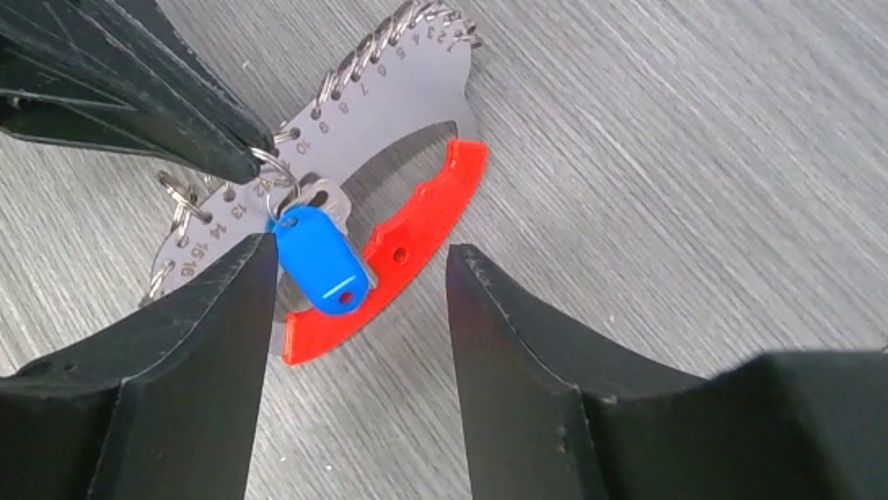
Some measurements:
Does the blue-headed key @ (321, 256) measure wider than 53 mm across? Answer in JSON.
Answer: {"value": false}
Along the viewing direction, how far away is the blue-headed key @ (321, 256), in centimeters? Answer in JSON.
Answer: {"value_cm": 21}
